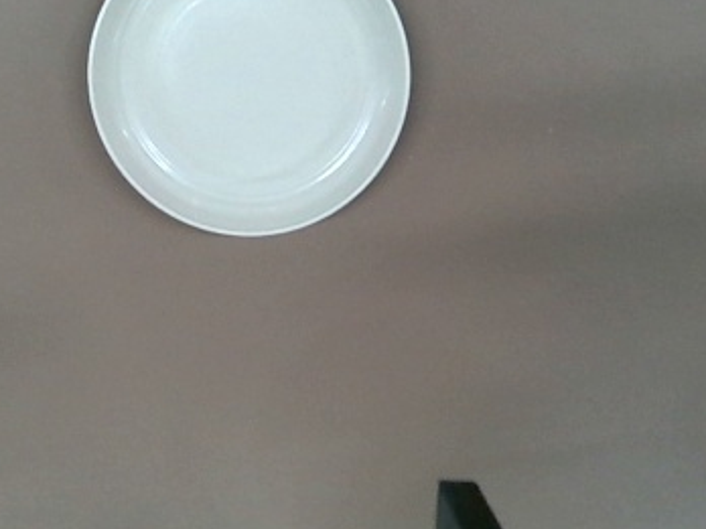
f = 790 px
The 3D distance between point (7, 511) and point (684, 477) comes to 52.4 cm.
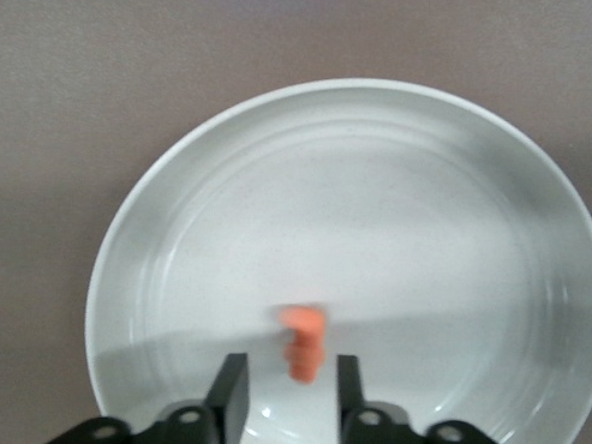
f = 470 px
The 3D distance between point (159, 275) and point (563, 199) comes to 15.4 cm.
